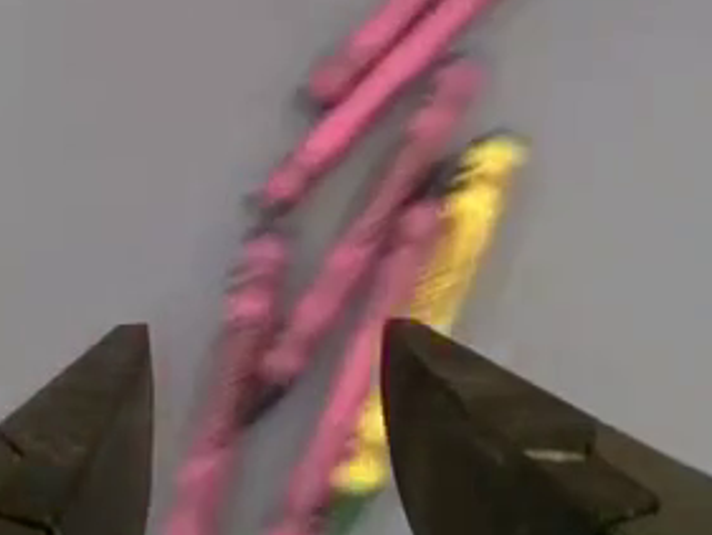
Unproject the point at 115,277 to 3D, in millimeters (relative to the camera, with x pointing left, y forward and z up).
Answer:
(53, 175, -2)

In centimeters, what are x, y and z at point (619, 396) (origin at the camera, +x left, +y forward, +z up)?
(-5.3, 18.6, -2.7)

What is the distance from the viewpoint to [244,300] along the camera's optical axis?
0.17 metres

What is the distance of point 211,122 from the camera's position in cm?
18.2

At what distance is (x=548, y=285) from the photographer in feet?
0.61

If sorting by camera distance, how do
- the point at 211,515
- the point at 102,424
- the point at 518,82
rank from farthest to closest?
the point at 518,82, the point at 211,515, the point at 102,424

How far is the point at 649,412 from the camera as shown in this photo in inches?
7.35

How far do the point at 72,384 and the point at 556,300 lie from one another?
0.13m

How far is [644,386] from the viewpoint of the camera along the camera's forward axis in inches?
7.37

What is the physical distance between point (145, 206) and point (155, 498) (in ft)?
0.21

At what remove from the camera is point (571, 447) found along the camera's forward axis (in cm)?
7.8

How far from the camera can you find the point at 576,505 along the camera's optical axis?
0.07 metres

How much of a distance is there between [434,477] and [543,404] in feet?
0.05

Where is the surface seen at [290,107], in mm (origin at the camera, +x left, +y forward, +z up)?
(15, 184, 36)

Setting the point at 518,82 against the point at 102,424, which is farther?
the point at 518,82

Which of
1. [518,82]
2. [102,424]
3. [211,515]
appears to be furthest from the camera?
[518,82]

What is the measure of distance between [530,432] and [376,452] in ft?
0.31

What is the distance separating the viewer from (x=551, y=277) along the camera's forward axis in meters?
0.19

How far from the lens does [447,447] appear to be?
0.09 meters

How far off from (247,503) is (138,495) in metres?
0.08

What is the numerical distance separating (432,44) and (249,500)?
105 millimetres

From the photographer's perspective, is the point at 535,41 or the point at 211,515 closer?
the point at 211,515

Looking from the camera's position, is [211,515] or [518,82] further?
[518,82]
